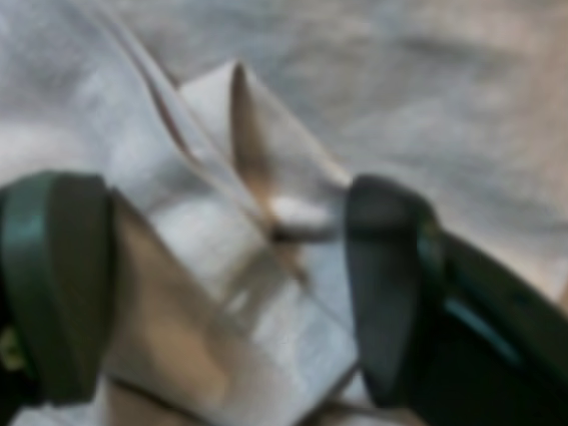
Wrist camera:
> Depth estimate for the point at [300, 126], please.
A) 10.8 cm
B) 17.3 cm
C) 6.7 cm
A
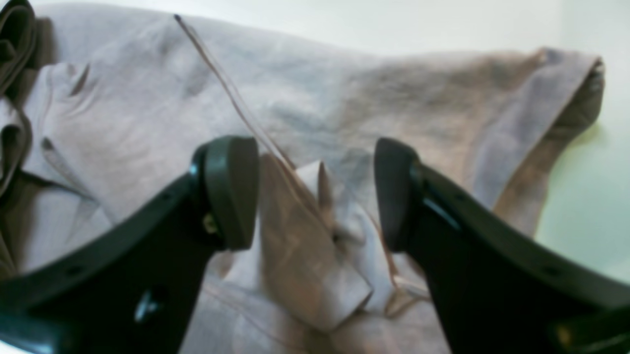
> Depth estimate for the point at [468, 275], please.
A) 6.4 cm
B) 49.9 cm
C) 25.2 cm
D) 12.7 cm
A
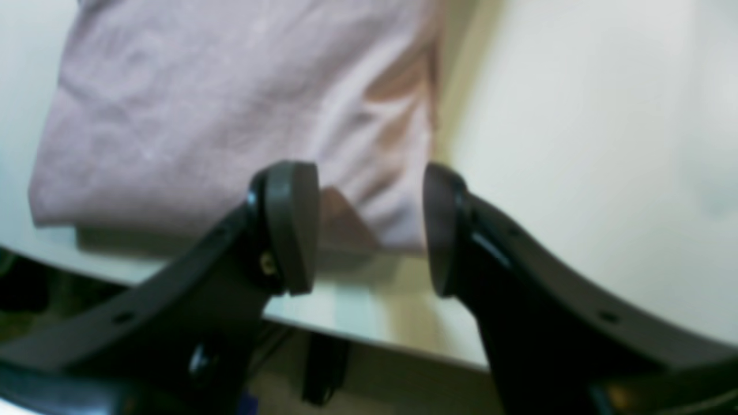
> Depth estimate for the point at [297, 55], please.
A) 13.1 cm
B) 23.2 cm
A
